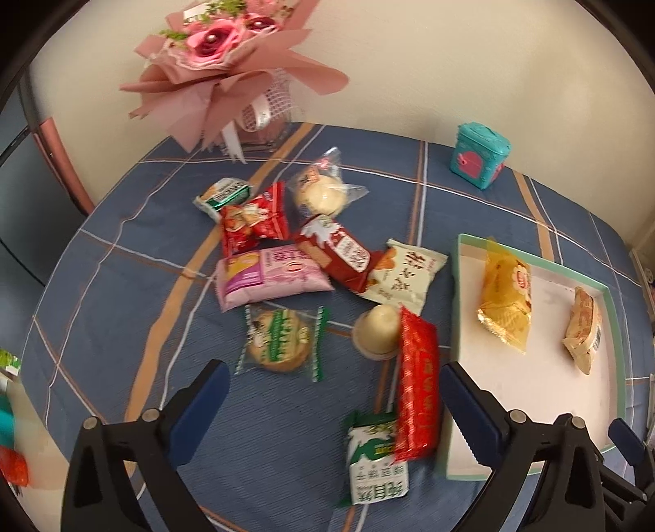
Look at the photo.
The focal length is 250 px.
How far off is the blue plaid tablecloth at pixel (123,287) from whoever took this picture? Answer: 24.5 cm
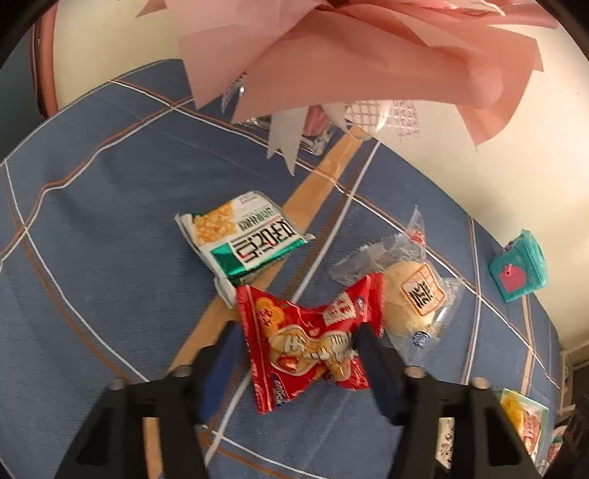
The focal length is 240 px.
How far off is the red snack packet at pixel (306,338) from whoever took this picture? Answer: 10.7 cm
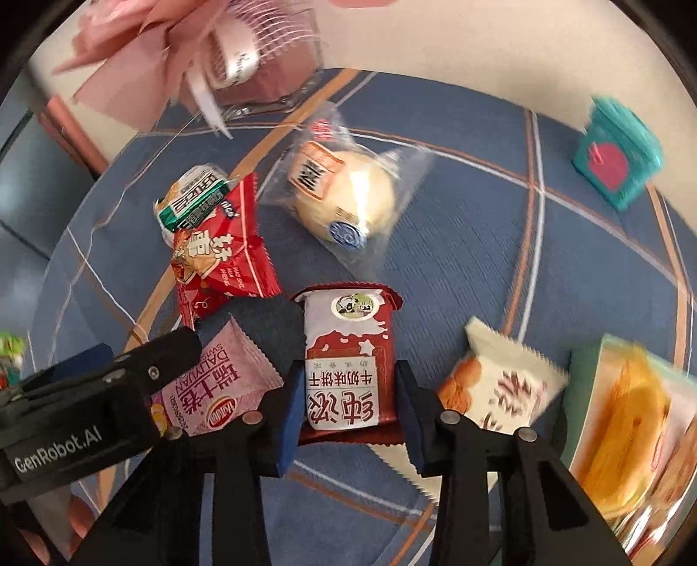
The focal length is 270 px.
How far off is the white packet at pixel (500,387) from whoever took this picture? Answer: 10.3 cm
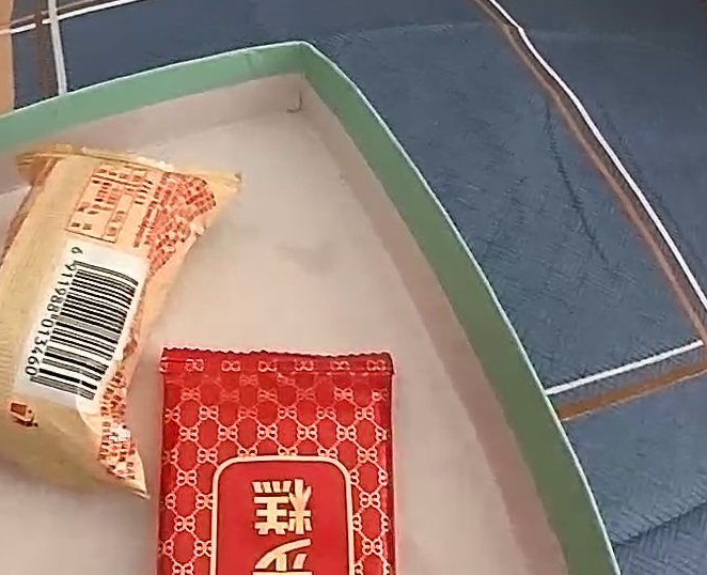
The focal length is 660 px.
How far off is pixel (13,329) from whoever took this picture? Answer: 13.2 cm
